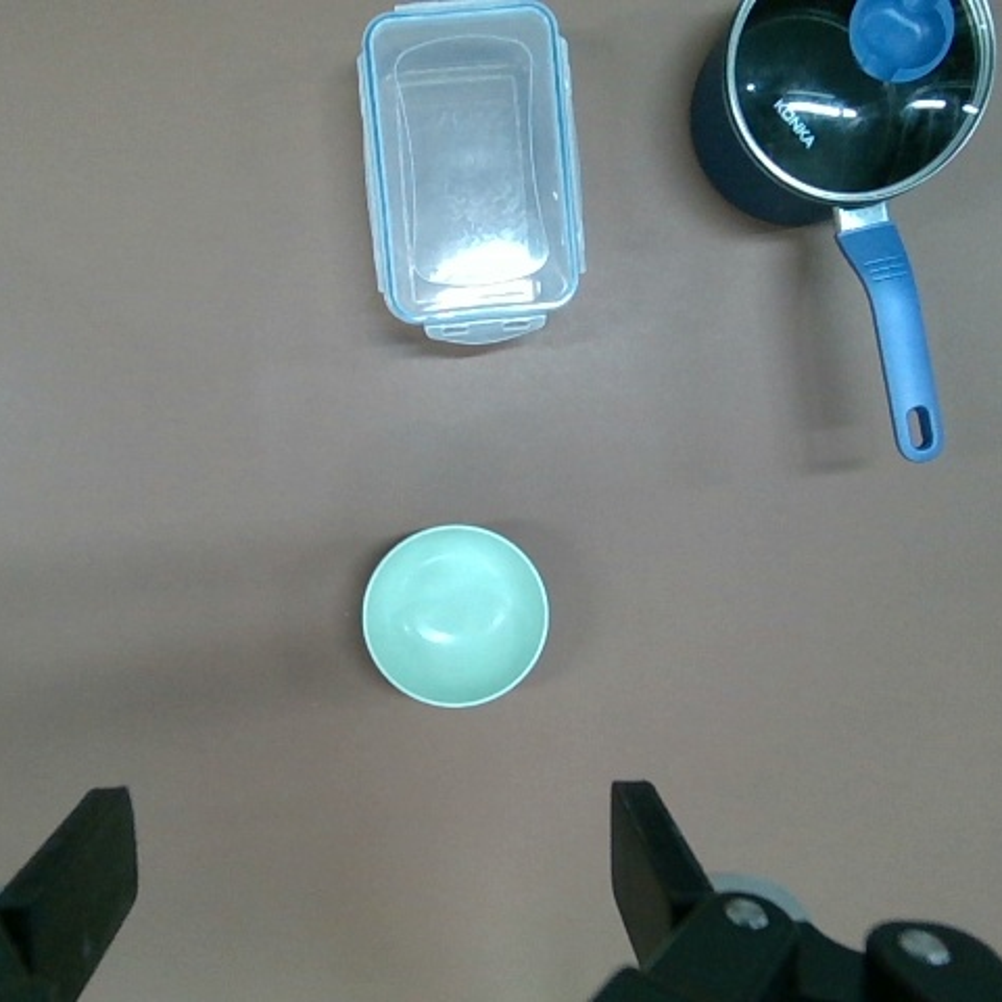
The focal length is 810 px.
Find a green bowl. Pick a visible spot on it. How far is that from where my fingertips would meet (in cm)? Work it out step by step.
Where the fingertips would meet: pixel (373, 798), depth ≈ 16.4 cm
Green bowl: pixel (458, 614), depth ≈ 62.9 cm
Forward = object depth - fingertip depth = 62.9 - 16.4 = 46.5 cm
Right of the fingertips ≈ 3.5 cm
Down from the fingertips ≈ 2.6 cm
Straight-line distance = √(forward² + right² + down²) = √(46.5² + 3.5² + 2.6²) = 46.7 cm
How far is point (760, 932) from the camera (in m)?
0.100
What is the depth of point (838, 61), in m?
0.527
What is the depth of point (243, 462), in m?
0.622
